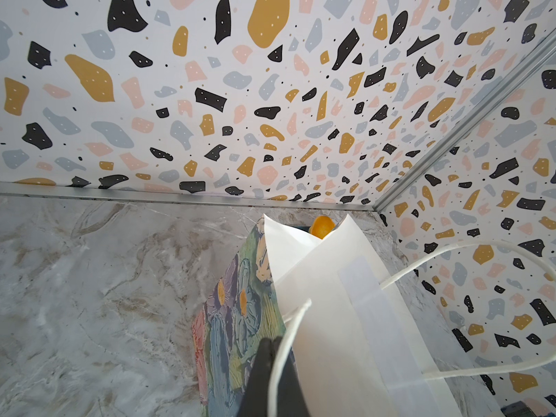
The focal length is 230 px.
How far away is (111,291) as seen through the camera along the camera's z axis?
0.34 metres

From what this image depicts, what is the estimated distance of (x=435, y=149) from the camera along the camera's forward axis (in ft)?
2.40

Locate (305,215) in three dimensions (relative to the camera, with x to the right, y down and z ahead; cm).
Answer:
(7.4, 2.0, 65.2)

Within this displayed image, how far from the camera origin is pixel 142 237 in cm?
40.4

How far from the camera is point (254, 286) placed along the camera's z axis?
0.583 feet

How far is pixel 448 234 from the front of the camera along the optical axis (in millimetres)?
715

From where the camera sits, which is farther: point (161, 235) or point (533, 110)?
point (533, 110)

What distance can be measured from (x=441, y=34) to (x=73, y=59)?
0.60m

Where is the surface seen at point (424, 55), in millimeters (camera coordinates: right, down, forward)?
(285, -279, 481)

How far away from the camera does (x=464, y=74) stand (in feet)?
1.81

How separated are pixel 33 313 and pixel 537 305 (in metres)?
0.98

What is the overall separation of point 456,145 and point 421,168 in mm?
103

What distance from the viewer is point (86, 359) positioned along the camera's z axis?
278mm

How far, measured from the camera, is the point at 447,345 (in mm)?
589

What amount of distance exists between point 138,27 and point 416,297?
794 millimetres

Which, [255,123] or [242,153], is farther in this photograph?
[242,153]

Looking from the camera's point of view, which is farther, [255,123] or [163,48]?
[255,123]

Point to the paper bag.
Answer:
[320,288]
